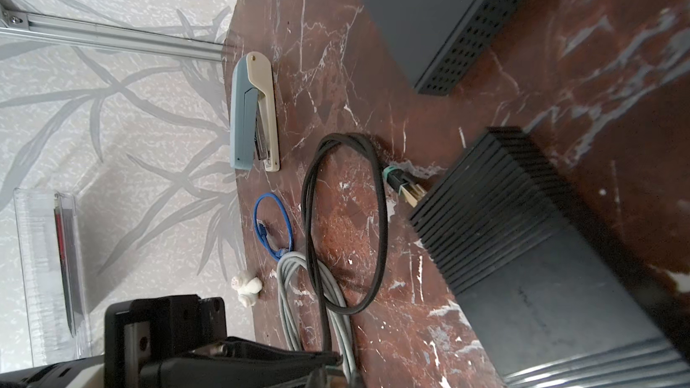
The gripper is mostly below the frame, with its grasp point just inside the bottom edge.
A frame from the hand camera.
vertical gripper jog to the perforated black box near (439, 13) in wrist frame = 11.0 cm up
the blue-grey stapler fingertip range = 36.9 cm
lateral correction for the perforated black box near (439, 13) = 5.5 cm to the right
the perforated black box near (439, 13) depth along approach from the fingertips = 10.6 cm
